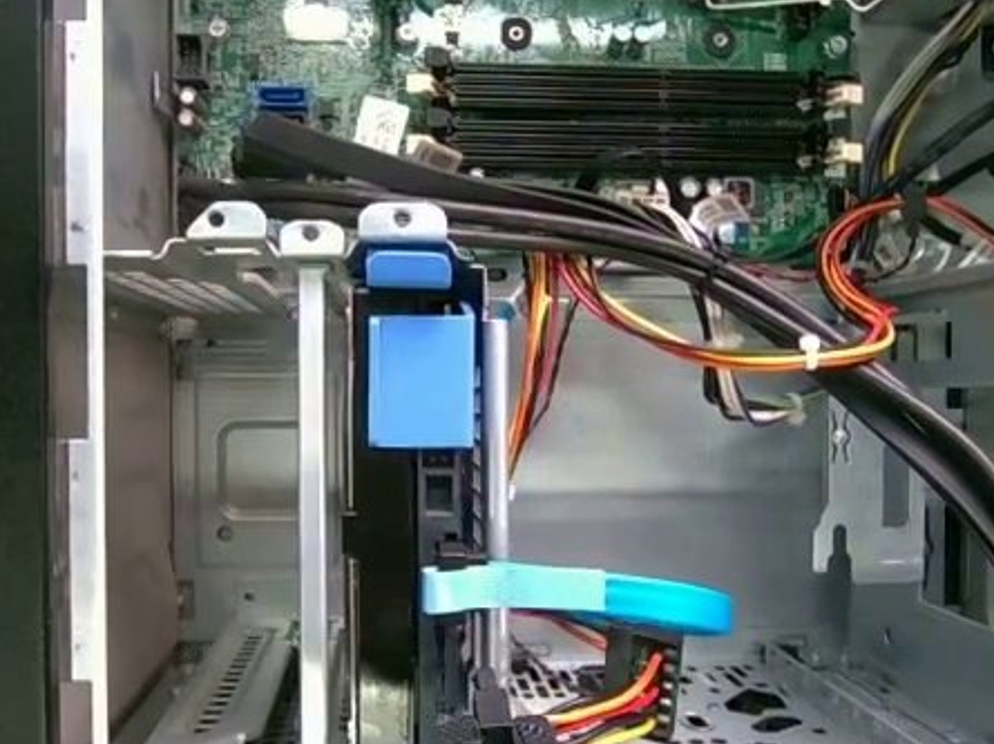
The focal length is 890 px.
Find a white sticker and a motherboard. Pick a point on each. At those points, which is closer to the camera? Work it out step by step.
White sticker: at (383, 119), depth ≈ 24.3 cm
Motherboard: at (472, 14), depth ≈ 31.4 cm
Compare the depths: 24.3 < 31.4
Closer to the camera: white sticker
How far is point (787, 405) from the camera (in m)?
0.301
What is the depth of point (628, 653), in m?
0.189
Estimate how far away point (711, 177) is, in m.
0.314
